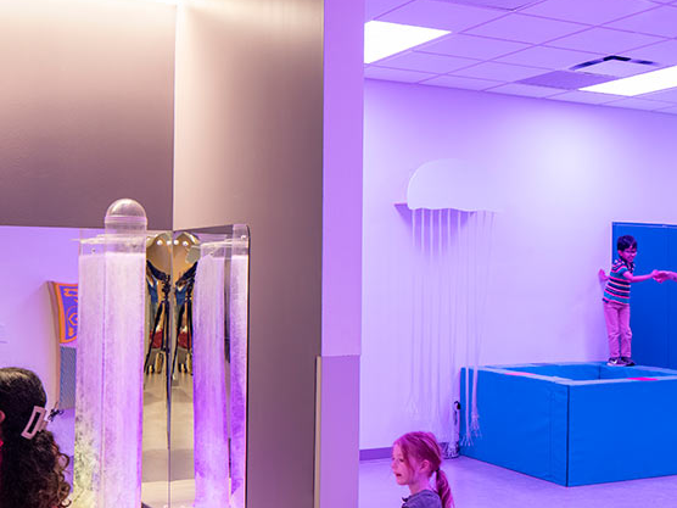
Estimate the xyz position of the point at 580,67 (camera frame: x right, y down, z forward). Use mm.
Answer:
(1892, -1457, 8078)

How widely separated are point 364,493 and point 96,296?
11.9ft

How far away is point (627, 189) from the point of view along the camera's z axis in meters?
9.79

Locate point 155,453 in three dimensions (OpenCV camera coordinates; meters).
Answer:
(-0.74, 0.82, 4.35)

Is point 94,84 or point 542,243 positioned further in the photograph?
point 542,243

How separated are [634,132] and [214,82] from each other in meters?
6.63

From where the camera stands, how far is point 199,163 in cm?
432

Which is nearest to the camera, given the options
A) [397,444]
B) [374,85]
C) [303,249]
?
[303,249]

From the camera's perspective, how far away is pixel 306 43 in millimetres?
3387

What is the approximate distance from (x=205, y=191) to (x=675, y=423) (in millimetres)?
5117

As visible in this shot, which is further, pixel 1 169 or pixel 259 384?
pixel 1 169

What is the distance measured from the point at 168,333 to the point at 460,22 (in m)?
3.42

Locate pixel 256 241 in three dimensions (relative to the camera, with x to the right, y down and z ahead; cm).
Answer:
(-28, -4, 374)

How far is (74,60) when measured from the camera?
4.50 m

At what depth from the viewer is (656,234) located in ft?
31.9

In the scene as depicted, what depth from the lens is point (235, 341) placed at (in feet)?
12.9

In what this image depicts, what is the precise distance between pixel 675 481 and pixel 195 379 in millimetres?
4739

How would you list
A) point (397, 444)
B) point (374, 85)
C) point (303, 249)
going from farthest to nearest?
point (374, 85), point (397, 444), point (303, 249)

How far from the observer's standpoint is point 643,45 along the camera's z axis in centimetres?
724

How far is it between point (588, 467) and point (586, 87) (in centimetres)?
328

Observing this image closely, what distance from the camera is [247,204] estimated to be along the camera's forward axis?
3.82m

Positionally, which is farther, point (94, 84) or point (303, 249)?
point (94, 84)

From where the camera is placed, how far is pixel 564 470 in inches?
294
